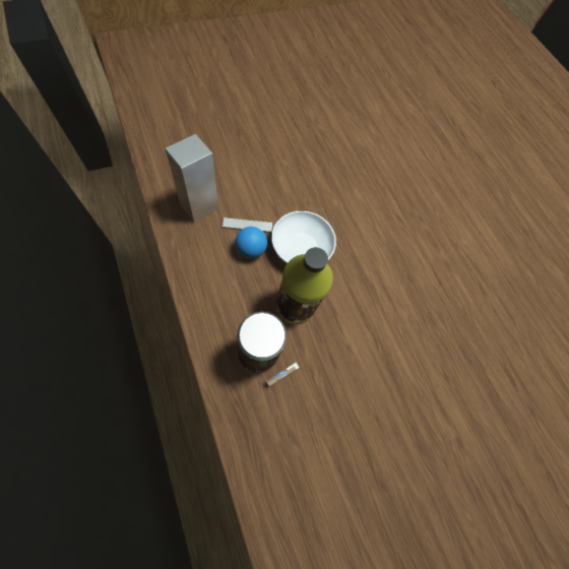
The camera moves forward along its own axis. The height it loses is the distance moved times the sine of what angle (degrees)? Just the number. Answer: 67
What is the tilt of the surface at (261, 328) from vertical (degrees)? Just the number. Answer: 90
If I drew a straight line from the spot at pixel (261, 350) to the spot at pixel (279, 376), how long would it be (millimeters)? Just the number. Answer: 114
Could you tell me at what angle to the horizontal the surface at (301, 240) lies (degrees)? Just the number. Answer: 0
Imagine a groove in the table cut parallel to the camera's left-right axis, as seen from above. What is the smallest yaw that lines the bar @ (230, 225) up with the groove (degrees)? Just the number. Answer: 3
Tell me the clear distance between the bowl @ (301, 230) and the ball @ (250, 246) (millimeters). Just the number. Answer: 8
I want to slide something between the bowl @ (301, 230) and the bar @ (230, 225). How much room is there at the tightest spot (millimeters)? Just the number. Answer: 17
